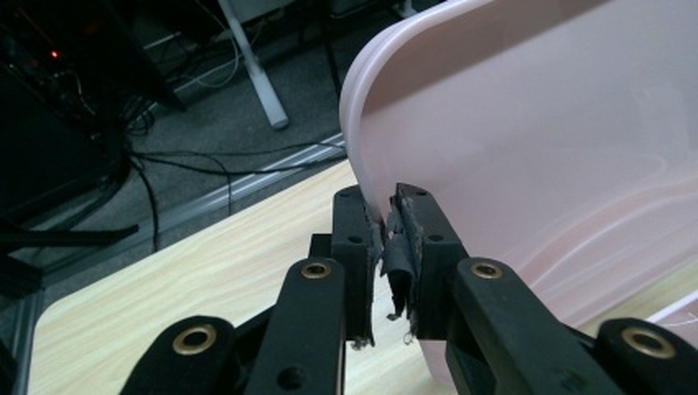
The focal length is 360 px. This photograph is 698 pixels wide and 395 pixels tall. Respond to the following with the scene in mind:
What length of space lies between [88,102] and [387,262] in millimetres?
1863

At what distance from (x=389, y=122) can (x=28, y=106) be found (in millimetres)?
1362

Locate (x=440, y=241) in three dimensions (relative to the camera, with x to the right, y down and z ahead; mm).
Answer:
(20, 10, 79)

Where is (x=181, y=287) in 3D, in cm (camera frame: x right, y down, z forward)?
(-17.3, 9.3, 36.8)

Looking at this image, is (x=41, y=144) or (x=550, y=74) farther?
(x=41, y=144)

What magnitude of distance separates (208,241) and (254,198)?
85.3 cm

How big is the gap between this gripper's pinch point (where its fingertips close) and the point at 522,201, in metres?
0.089

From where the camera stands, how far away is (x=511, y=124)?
0.153m

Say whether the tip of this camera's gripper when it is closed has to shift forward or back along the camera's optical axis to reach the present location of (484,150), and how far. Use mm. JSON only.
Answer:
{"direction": "forward", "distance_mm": 40}

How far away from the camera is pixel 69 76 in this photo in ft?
4.742

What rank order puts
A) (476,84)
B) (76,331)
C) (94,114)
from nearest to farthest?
1. (476,84)
2. (76,331)
3. (94,114)

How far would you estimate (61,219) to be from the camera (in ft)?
4.306

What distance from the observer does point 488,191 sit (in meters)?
0.161

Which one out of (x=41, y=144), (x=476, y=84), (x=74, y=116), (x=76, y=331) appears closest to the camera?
(x=476, y=84)

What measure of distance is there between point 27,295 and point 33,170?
409 millimetres

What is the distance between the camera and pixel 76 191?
4.321 feet

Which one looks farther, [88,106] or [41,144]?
[88,106]

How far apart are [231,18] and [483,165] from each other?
145.2cm

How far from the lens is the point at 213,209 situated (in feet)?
4.047

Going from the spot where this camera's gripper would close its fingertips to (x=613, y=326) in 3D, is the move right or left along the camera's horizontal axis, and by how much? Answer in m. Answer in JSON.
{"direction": "right", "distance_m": 0.034}

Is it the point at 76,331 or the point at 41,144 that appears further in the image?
the point at 41,144

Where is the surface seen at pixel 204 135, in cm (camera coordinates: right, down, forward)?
(-58.8, -25.3, 145.6)

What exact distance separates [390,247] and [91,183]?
1584 mm

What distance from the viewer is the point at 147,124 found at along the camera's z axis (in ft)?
5.152

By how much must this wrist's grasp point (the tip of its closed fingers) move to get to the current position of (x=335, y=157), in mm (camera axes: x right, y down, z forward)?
(-58, -151, 1154)

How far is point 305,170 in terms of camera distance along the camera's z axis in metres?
1.257

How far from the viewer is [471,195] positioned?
0.159m
